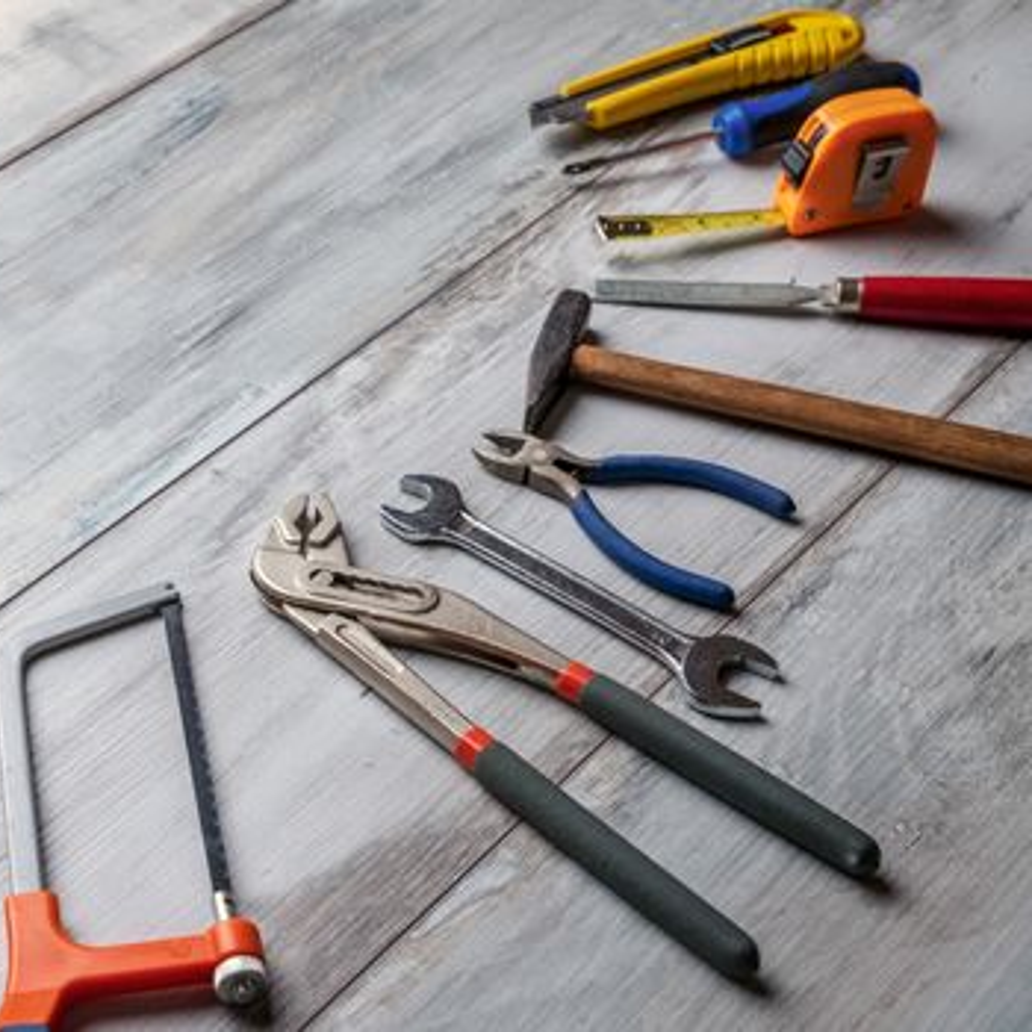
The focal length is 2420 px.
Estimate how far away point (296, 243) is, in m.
1.209
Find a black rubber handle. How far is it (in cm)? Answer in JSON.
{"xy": [732, 776], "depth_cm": 94.0}
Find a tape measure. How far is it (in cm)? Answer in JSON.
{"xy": [827, 172], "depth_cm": 113.4}
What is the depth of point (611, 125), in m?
1.236
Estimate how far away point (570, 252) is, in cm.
118.2
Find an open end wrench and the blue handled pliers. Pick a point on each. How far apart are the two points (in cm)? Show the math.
Open end wrench: pixel (585, 600), depth ≈ 101.6 cm
Blue handled pliers: pixel (629, 470), depth ≈ 106.1 cm
Difference across the image ≈ 6.1 cm
Depth difference = 106.1 − 101.6 = 4.5 cm
Total distance = √(difference across the image² + depth difference²) = √(6.1² + 4.5²) = 7.6 cm
